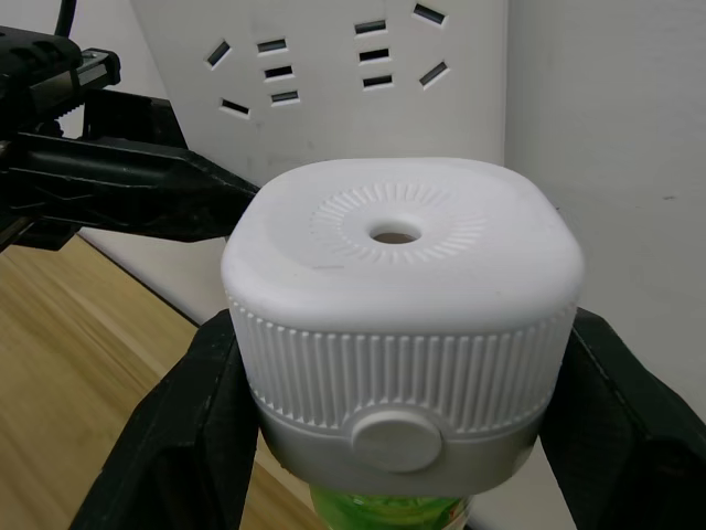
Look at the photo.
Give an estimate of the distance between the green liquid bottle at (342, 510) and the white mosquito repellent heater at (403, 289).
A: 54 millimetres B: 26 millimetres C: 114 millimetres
A
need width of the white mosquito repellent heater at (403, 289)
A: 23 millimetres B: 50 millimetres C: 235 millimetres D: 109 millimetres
B
